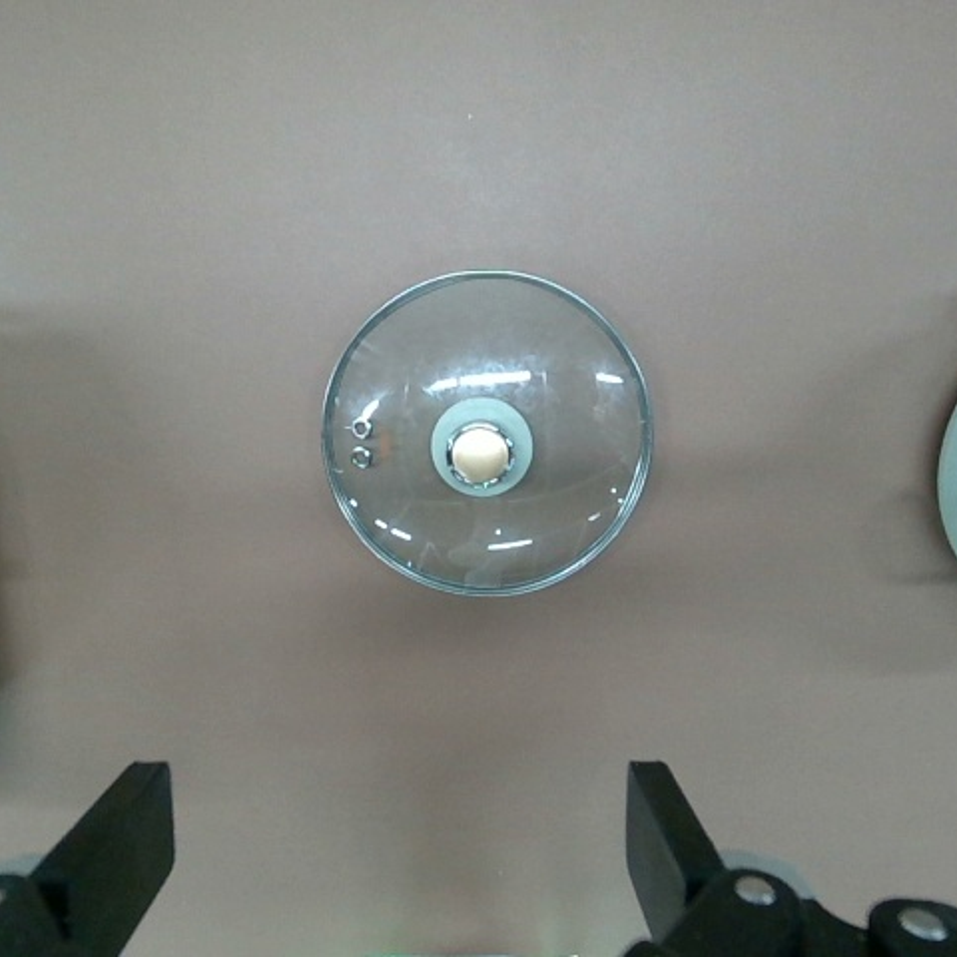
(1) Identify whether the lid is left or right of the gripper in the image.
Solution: Should be right.
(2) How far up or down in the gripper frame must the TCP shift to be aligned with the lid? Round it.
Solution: 7 cm up in the wrist view.
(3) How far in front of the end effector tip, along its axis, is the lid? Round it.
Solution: Around 37 cm forward.
